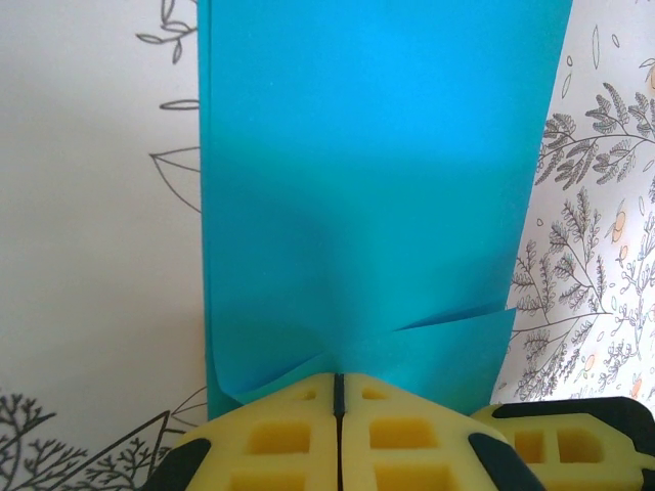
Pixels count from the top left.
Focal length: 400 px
What depth would a depth sensor at the camera report for the paper @ <379, 205>?
3.5 inches
What depth would a depth sensor at the camera report for point <463, 93>?
3.8 inches
What depth would a depth sensor at the camera report for point <374, 440>?
2.7 inches
What depth would a depth sensor at the camera report for point <141, 302>?
2.6 inches
What depth would a depth sensor at the camera report for point <310, 406>?
2.9 inches
What depth would a depth sensor at the camera report for point <619, 37>?
5.3 inches
Less than 3.7 inches from the camera: is that where point <606, 332> is?
no
Let me know the depth of point <255, 270>.
3.0 inches
